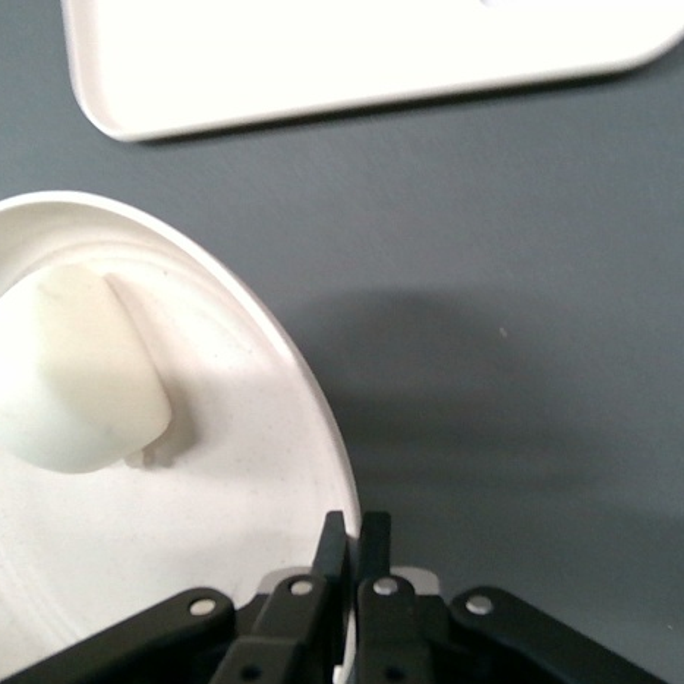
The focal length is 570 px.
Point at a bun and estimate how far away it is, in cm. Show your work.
Pixel: (66, 368)
Opposite edges: (7, 292), (109, 463)
Span in pixels = √((109 − 7)² + (463 − 292)²) = 199 px
True span ≈ 5.9 cm
Distance from the camera = focal length × true span / span in pixels = 570 × 5.9 / 199 = 16.9 cm
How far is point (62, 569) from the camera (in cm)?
20.8
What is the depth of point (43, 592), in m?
0.210
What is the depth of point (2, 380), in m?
0.153
